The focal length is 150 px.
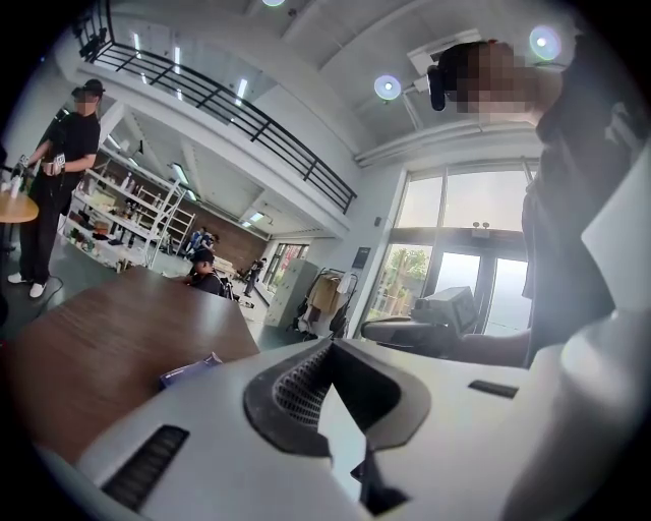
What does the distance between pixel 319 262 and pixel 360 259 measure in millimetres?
1255

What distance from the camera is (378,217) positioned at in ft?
9.896

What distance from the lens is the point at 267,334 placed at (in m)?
2.761

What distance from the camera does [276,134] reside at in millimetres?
2467

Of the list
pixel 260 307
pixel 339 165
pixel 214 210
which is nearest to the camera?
pixel 339 165

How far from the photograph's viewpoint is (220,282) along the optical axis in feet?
4.600

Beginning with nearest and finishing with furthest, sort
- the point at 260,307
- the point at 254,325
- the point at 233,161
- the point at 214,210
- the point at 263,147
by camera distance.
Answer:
the point at 233,161
the point at 263,147
the point at 254,325
the point at 260,307
the point at 214,210

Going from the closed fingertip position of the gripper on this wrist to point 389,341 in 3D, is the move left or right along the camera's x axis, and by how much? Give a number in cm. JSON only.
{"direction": "right", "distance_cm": 8.1}

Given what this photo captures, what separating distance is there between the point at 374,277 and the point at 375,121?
13.321 feet

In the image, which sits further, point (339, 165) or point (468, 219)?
point (339, 165)

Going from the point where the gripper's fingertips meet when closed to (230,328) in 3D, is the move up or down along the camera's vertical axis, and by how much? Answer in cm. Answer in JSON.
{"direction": "down", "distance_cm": 30.4}

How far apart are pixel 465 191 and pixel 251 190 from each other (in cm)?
470.1

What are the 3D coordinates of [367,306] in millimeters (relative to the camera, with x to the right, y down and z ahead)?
(729, 855, 2757)

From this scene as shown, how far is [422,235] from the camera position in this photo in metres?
2.539

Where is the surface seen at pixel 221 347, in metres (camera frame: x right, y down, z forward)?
(-0.443, 0.358, 0.511)

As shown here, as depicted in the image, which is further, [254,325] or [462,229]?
[254,325]

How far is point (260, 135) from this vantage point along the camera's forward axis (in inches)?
92.45

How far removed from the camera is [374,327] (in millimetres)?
216

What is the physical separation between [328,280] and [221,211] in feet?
18.883

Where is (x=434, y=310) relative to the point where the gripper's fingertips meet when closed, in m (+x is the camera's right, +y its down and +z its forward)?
(0.163, 0.027, 0.103)

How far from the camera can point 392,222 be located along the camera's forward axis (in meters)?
3.009

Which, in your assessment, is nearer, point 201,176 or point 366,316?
point 366,316

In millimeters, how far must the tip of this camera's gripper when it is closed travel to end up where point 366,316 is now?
2878

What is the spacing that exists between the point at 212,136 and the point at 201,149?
0.948 ft

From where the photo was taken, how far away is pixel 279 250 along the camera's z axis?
236.93 inches

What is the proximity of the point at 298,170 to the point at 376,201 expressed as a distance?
6.040ft

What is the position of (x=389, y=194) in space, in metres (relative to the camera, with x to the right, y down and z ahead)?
(1.331, -1.459, 3.112)
